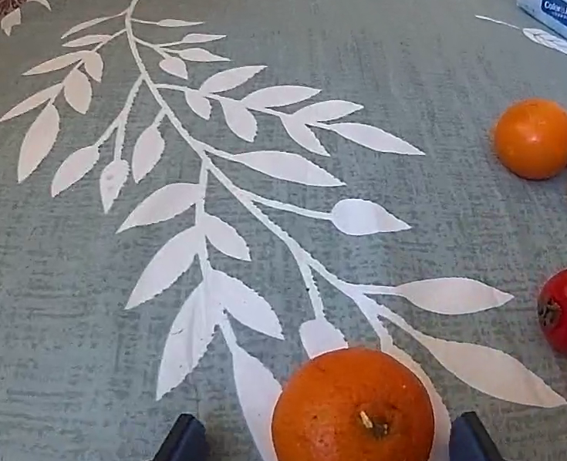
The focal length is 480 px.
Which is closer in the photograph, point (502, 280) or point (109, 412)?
point (109, 412)

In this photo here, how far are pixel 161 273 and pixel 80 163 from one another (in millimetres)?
75

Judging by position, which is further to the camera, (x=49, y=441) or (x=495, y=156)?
(x=495, y=156)

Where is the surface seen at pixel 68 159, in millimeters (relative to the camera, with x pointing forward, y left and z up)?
(195, 95, 34)

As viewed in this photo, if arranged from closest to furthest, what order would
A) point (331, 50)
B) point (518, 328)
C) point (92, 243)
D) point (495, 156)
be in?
point (518, 328), point (92, 243), point (495, 156), point (331, 50)

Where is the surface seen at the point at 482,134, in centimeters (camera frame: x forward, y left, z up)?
(21.6, -9.6, 5.0)

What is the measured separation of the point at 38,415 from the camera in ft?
0.388

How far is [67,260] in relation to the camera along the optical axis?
15.9 centimetres

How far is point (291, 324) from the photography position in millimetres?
142

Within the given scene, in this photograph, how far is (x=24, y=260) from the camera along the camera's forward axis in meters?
0.157

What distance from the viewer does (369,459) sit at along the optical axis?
3.51 inches

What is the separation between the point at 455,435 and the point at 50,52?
0.979 ft

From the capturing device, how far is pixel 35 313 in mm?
142

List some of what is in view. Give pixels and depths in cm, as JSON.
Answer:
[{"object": "large orange", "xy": [353, 428], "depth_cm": 9.1}]

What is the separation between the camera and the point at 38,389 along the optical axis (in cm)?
12.4

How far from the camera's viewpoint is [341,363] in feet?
0.339

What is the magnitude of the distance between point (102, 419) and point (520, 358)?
0.422 feet

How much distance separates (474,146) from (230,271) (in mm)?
131
